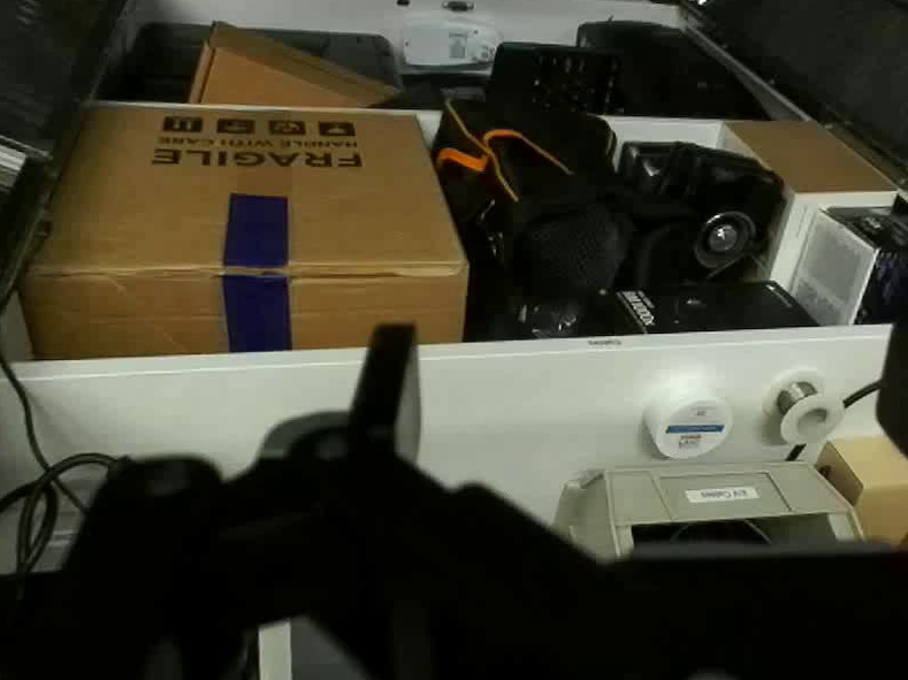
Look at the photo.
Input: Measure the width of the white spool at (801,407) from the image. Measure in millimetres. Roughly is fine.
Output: 54 millimetres.
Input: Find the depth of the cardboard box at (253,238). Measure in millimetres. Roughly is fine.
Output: 672 millimetres.
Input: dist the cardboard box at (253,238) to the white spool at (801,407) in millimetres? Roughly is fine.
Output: 463 millimetres.
